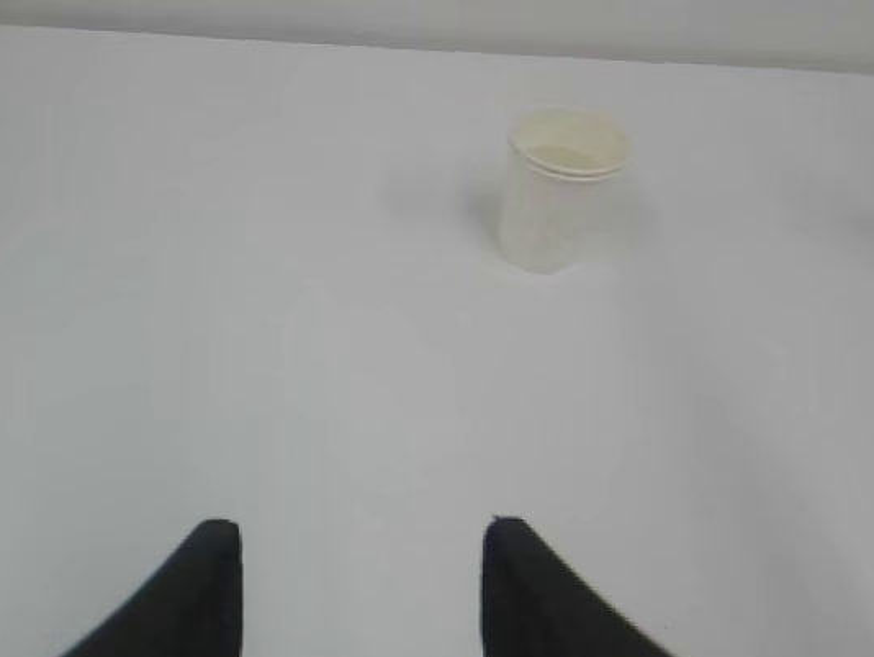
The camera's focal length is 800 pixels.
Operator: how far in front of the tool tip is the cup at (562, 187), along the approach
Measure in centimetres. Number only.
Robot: 38.3
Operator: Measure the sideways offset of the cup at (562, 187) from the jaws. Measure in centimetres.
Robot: 12.0 right
